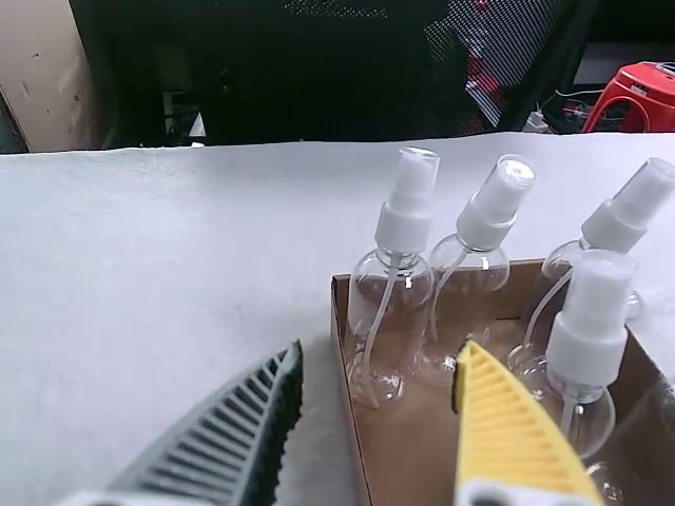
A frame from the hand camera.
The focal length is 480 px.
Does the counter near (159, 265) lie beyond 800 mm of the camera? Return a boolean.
false
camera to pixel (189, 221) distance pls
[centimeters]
I'd say 41.5 cm.
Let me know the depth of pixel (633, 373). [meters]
Maybe 0.260 m.
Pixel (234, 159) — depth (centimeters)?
Maybe 49.3 cm.
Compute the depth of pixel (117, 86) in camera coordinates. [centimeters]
Approximately 146.7 cm.
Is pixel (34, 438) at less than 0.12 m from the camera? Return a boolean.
false
